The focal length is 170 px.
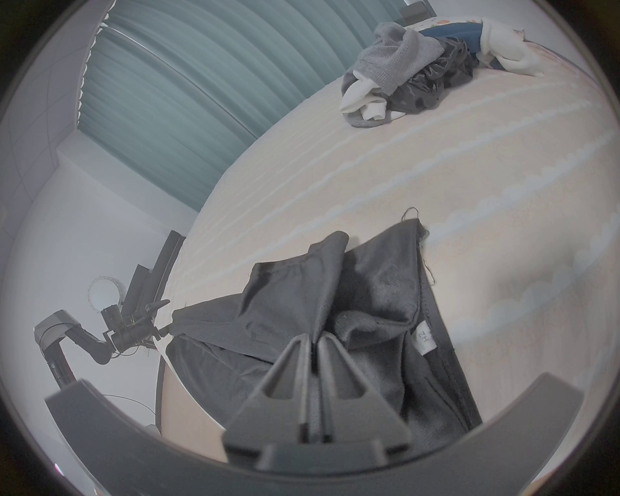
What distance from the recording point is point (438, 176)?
13.1 cm

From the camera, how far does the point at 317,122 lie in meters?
0.419

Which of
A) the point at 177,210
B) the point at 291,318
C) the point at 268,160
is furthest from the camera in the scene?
the point at 177,210

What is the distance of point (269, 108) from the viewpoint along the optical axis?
45.52 inches

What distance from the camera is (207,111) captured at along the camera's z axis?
1.110 metres

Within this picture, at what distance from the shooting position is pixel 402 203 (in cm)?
14.6

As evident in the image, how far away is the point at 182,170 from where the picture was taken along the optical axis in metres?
1.638

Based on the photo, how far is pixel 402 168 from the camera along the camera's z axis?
16.3 centimetres

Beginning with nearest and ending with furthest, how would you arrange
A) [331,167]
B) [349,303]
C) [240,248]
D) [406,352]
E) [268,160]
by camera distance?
[406,352], [349,303], [331,167], [240,248], [268,160]

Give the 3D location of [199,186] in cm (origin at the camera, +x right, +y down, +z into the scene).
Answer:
(-144.2, -81.0, 188.0)

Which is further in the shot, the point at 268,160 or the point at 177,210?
the point at 177,210

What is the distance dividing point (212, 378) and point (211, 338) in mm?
59

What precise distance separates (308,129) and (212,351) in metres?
0.572

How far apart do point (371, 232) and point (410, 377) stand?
122 mm

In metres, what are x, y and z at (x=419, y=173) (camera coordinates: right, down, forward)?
(0.116, -0.078, 0.146)

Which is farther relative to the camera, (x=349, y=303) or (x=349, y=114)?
(x=349, y=114)

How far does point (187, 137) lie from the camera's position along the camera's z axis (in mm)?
1291

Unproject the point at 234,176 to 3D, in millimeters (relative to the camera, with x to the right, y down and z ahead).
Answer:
(-415, -399, 842)

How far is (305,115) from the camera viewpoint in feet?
1.889

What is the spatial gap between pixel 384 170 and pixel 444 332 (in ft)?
0.576

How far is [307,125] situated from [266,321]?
561 mm

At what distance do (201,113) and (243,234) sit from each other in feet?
5.503
